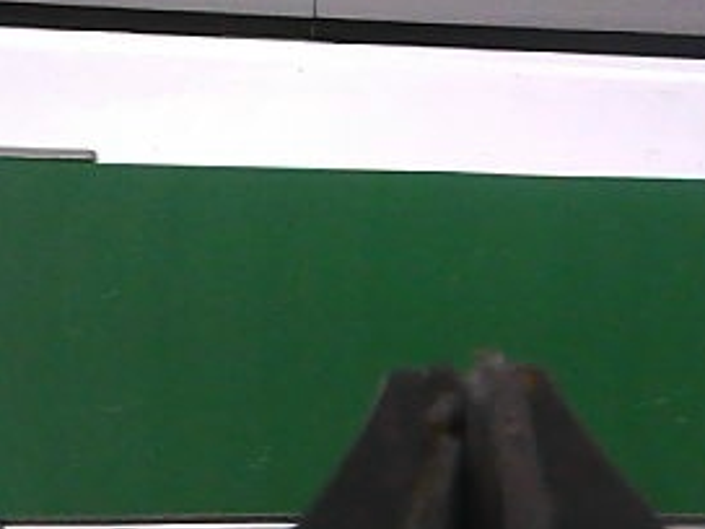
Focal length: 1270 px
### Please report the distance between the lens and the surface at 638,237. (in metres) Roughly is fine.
0.43 metres.

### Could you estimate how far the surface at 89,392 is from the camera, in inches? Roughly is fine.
14 inches.

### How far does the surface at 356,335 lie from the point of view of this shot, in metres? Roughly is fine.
0.39 metres.

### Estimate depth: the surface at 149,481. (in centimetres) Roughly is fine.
34 centimetres.

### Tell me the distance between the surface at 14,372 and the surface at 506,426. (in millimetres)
287 millimetres.

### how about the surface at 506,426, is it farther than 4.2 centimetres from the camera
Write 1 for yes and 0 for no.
1

